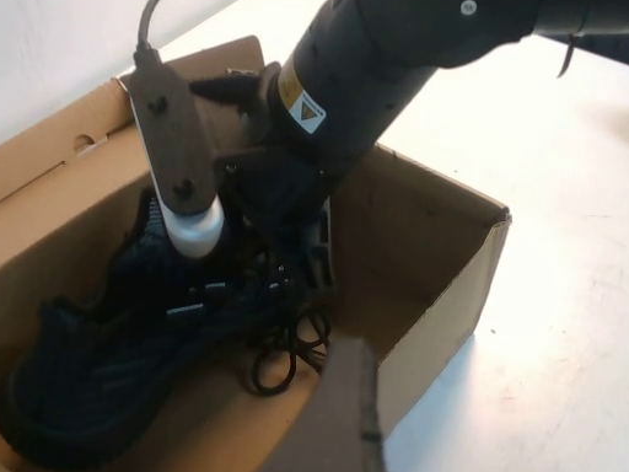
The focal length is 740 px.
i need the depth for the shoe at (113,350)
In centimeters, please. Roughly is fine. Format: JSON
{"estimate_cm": 42}
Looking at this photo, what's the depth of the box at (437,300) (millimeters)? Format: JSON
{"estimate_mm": 424}
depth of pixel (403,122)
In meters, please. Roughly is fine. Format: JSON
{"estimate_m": 0.74}
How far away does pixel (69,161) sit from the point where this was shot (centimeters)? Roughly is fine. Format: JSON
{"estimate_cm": 69}
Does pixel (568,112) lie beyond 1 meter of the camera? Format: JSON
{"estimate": false}
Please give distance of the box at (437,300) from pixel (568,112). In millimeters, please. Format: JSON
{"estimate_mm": 410}
